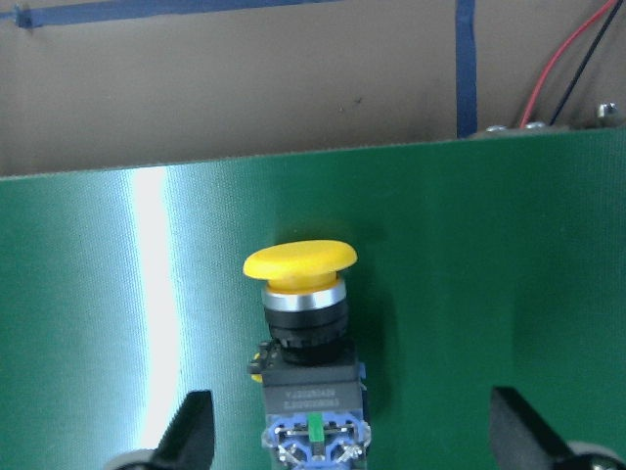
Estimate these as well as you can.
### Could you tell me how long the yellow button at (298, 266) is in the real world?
0.040 m.

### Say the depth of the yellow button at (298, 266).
0.153 m.

